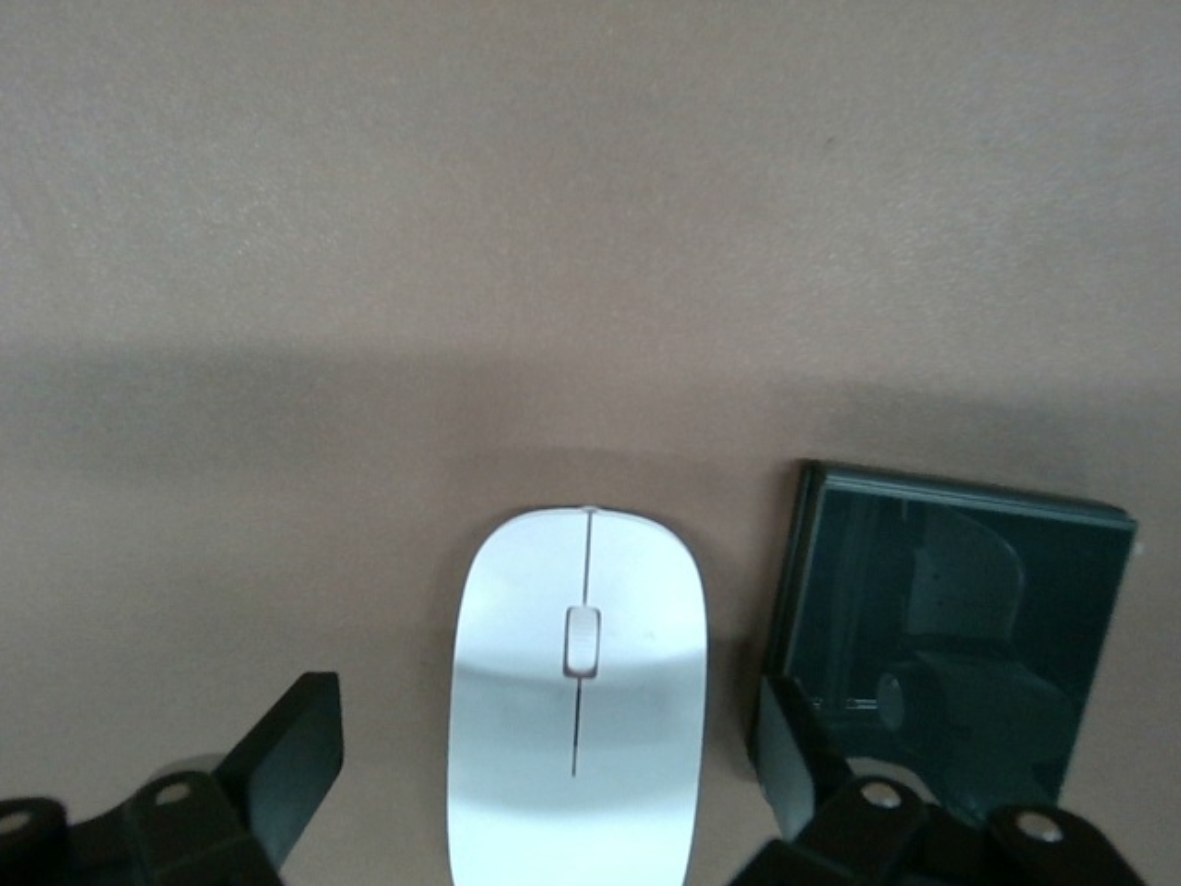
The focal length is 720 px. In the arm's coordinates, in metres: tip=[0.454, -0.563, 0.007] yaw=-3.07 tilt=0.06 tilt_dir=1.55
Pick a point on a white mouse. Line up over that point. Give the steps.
White mouse: at (582, 683)
Going straight down, the gripper lands at: (551, 721)
Error right in the picture ≈ 0.007 m
Error up in the picture ≈ 0.014 m
Picture right, in the arm's axes = (cos(yaw), sin(yaw)) = (cos(-3.07), sin(-3.07)) = (-0.997, -0.072)
Picture up, in the arm's axes = (-sin(yaw), cos(yaw)) = (0.072, -0.997)
Move = error right · picture right + error up · picture up = 0.007 · (-0.997, -0.072) + 0.014 · (0.072, -0.997) = (-0.006, -0.014) m
Target = tip + move = (0.454, -0.563) + (-0.006, -0.014) = (0.448, -0.577) m
Length of the move = √((-0.006)² + (-0.014)²) = 0.015 m
Lined up before moving (within 0.02 m)? 0.015 < 0.02, so yes
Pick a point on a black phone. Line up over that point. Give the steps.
Black phone: at (960, 626)
Going straight down, the gripper lands at: (551, 721)
Error right in the picture ≈ 0.091 m
Error up in the picture ≈ 0.023 m
Picture right, in the arm's axes = (cos(yaw), sin(yaw)) = (cos(-3.07), sin(-3.07)) = (-0.997, -0.072)
Picture up, in the arm's axes = (-sin(yaw), cos(yaw)) = (0.072, -0.997)
Move = error right · picture right + error up · picture up = 0.091 · (-0.997, -0.072) + 0.023 · (0.072, -0.997) = (-0.089, -0.029) m
Target = tip + move = (0.454, -0.563) + (-0.089, -0.029) = (0.365, -0.592) m
Length of the move = √((-0.089)² + (-0.029)²) = 0.094 m
Lined up before moving (within 0.02 m)? 0.094 ≥ 0.02, so no
